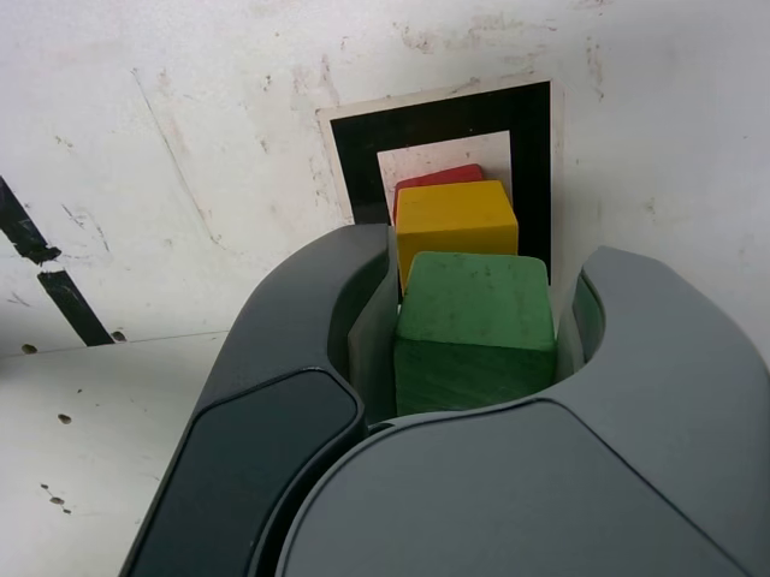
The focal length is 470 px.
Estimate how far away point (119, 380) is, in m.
0.316
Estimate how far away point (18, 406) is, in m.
0.337
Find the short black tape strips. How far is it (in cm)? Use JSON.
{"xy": [48, 283], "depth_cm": 27.2}
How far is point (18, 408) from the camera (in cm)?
33.7
